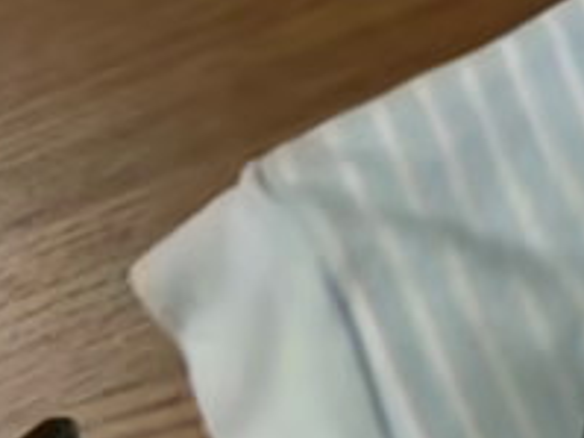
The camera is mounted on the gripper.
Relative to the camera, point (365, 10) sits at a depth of 0.193m.
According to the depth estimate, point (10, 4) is 0.205m from the camera.
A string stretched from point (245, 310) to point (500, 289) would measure 0.050m.
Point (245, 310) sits 0.192m from the camera.
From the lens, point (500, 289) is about 0.184m away.
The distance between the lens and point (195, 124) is 0.197m.
